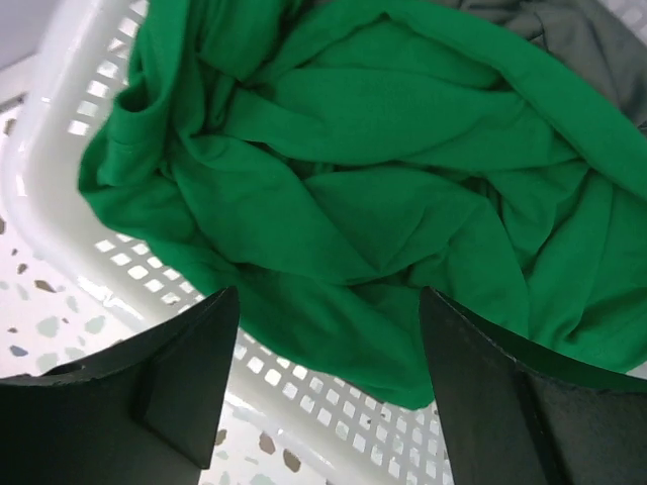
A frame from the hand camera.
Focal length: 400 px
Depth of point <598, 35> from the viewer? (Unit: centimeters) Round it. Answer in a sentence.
In camera coordinates, point <598, 35> has a depth of 19 centimeters.
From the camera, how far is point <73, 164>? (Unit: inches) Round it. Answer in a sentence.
Along the camera's viewing axis, point <73, 164> is 7 inches out.
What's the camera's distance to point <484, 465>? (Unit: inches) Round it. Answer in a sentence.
The depth of point <484, 465> is 3 inches.
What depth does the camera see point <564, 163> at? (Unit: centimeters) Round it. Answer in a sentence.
Relative to the camera, point <564, 163> sits at a depth of 20 centimeters.
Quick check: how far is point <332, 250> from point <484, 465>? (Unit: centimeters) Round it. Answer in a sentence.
The segment joining point <332, 250> and point <484, 465> has a length of 12 centimeters.
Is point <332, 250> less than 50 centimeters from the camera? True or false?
true
